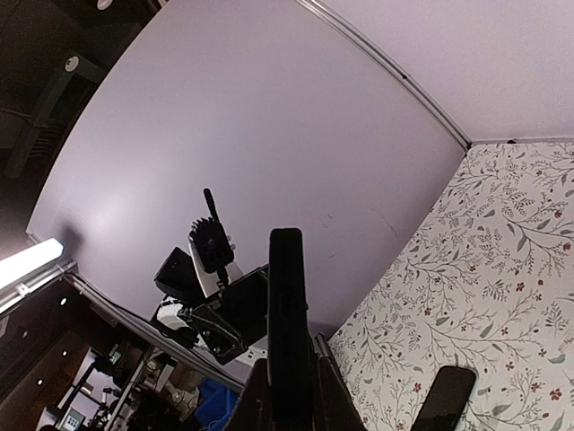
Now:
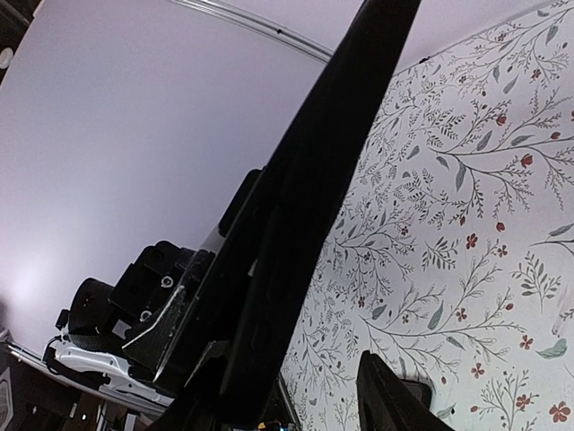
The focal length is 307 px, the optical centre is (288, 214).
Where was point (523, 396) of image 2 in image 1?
[535, 383]
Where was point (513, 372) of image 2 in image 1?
[531, 369]
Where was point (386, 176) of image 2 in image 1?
[463, 224]
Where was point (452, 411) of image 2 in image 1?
[489, 390]
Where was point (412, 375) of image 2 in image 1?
[462, 365]
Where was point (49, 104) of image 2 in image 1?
[188, 72]
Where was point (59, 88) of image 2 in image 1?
[201, 60]
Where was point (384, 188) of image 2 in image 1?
[460, 232]
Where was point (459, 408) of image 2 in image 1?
[494, 388]
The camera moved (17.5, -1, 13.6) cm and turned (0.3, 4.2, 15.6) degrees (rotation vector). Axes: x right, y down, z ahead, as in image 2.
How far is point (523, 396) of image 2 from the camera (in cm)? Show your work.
Match in image 1: (535, 383)
Lens distortion: too large to triangulate
Estimated depth ~ 16.2 cm
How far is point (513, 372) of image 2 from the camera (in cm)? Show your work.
Match in image 1: (531, 369)
Lens distortion: too large to triangulate
Estimated depth ~ 18.2 cm
